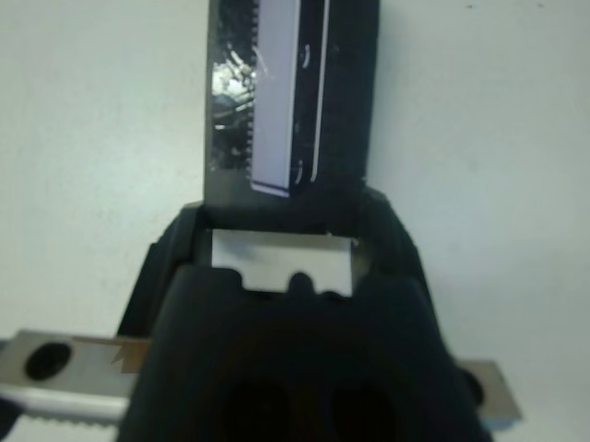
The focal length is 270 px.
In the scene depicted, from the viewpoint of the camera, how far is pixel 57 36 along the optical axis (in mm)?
127

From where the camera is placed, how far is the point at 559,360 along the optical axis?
10.8 cm

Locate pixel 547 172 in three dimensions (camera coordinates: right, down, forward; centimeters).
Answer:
(11.4, -2.1, 11.3)

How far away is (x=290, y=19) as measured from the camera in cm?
9.1

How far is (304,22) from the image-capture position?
90 mm

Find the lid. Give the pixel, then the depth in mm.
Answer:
(287,93), 93 mm

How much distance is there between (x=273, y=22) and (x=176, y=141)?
2.41 inches

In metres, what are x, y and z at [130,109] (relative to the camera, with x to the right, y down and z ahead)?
(-0.067, -0.051, 0.123)

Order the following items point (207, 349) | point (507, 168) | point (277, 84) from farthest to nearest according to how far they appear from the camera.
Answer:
point (507, 168) → point (277, 84) → point (207, 349)

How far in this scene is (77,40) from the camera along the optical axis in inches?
4.96

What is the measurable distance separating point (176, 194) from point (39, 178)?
2.53 inches

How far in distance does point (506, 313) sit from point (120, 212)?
0.168 m

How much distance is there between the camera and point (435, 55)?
119 mm

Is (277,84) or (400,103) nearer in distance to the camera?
(277,84)

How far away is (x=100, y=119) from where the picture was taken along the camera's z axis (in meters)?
0.123

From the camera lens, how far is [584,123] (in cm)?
11.4

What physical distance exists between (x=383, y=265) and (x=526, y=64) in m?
0.123
